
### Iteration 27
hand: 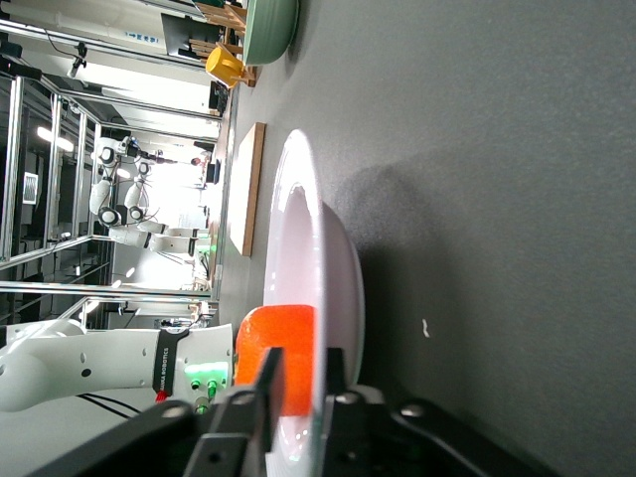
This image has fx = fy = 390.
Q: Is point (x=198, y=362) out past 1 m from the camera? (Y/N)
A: N

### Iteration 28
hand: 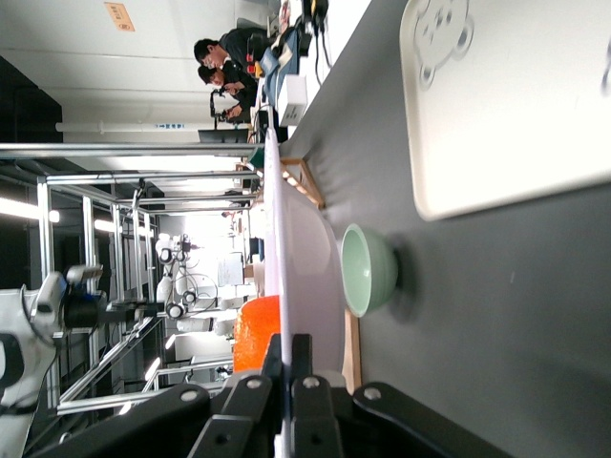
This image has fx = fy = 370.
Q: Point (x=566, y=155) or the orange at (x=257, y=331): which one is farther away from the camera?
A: point (x=566, y=155)
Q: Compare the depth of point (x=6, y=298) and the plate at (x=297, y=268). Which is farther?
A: point (x=6, y=298)
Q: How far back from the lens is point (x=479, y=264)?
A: roughly 0.36 m

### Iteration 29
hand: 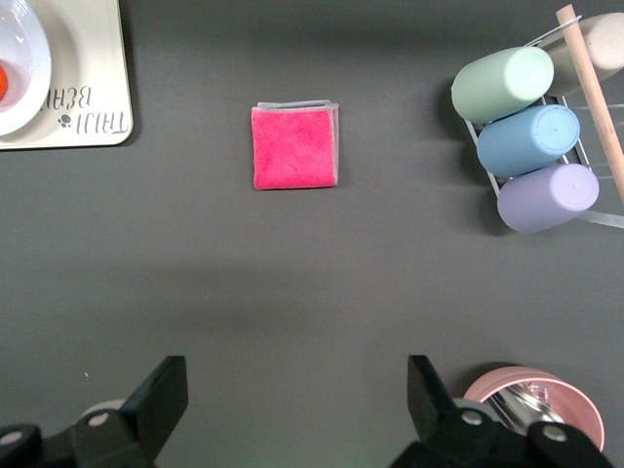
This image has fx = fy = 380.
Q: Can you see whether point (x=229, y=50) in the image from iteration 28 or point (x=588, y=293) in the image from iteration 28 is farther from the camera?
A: point (x=229, y=50) in the image from iteration 28
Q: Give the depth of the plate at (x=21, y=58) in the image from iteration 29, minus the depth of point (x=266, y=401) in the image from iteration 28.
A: 0.43 m
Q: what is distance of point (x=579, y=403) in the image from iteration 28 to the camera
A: roughly 0.26 m
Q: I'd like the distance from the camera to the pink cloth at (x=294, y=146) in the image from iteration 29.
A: roughly 0.53 m
